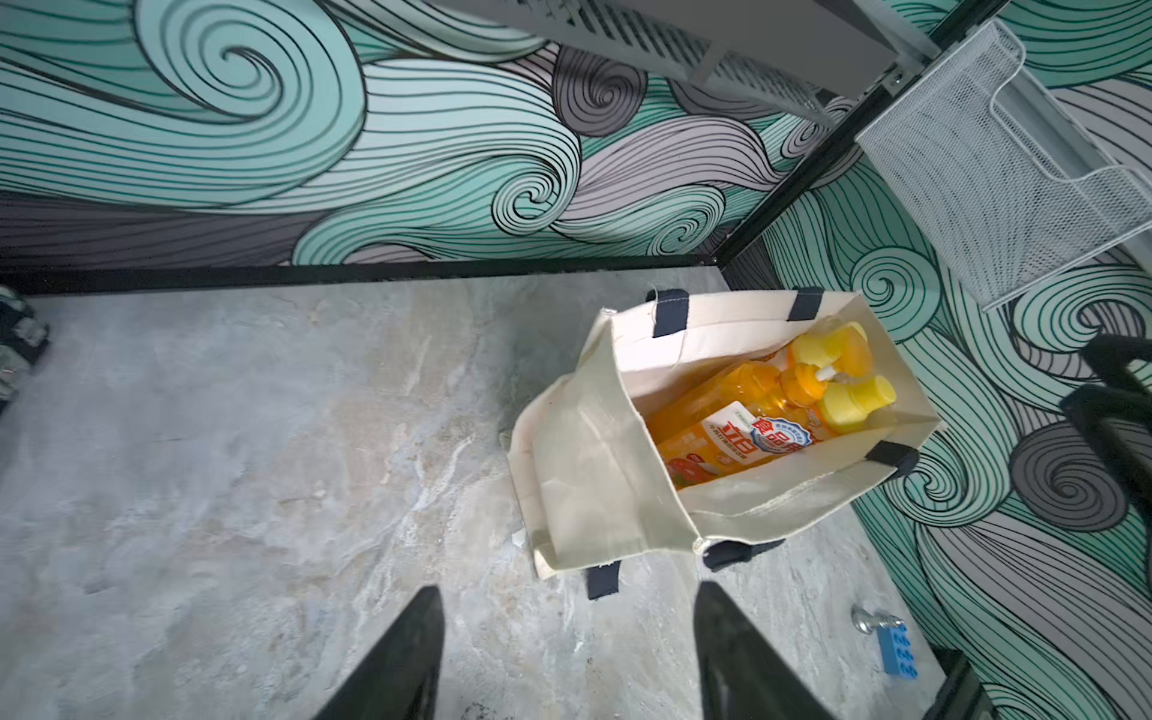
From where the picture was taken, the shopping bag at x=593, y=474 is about 30 cm away.
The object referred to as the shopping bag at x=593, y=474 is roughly 41 cm long.
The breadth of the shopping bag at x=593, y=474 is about 18 cm.
